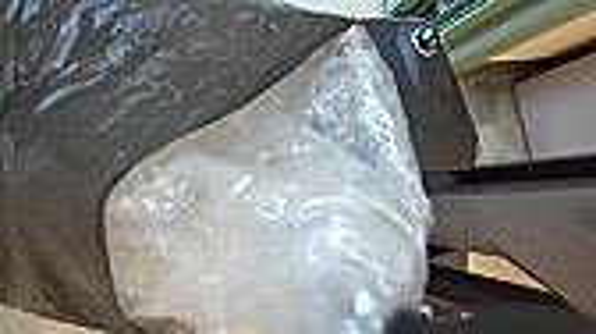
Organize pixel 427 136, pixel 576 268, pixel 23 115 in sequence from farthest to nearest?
pixel 427 136 → pixel 23 115 → pixel 576 268

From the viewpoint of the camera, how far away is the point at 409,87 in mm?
571

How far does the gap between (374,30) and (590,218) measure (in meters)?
0.522

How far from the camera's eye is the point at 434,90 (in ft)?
1.924

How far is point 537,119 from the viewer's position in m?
1.153

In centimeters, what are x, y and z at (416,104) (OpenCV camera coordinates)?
(21.1, -11.1, 57.2)

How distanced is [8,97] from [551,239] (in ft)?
0.757

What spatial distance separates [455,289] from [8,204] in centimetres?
23.1

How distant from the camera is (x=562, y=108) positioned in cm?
108.6

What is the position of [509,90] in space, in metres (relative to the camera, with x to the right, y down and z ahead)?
(0.765, -0.278, 1.165)

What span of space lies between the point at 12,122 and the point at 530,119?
1431mm

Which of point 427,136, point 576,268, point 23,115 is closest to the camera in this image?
point 576,268

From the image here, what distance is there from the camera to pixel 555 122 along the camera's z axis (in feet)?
3.616

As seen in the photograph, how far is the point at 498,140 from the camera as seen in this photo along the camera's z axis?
1.124m

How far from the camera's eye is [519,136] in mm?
1162

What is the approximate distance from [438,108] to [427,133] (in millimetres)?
57

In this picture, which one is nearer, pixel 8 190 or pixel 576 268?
pixel 576 268

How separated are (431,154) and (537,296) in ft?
1.529

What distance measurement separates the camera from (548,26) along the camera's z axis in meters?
0.762

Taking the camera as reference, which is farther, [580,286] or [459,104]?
[459,104]

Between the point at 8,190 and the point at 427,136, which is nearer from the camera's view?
the point at 8,190

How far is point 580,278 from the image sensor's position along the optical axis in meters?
0.102

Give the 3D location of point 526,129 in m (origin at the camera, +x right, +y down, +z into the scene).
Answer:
(0.849, -0.140, 1.192)
